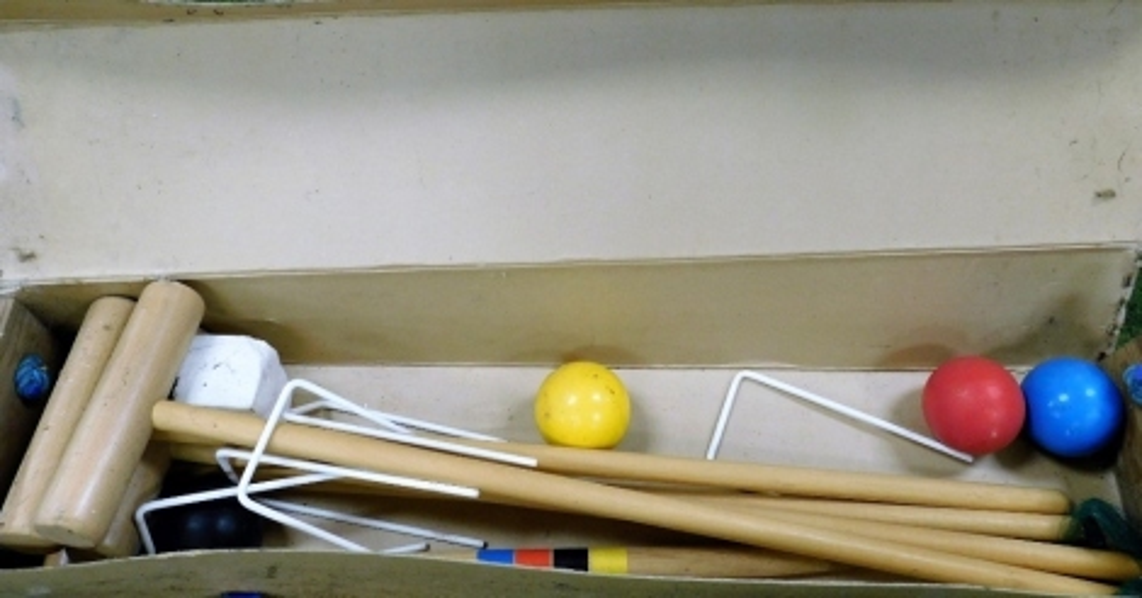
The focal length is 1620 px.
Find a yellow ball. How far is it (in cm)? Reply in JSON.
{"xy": [581, 407], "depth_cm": 125.2}
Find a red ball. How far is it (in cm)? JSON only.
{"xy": [973, 404], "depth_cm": 125.7}
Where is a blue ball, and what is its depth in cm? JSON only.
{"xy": [1072, 407], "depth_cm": 125.9}
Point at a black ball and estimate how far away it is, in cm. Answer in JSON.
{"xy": [205, 518], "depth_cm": 123.9}
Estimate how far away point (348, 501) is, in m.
1.310
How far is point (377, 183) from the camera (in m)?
1.245
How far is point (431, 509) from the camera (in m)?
1.305
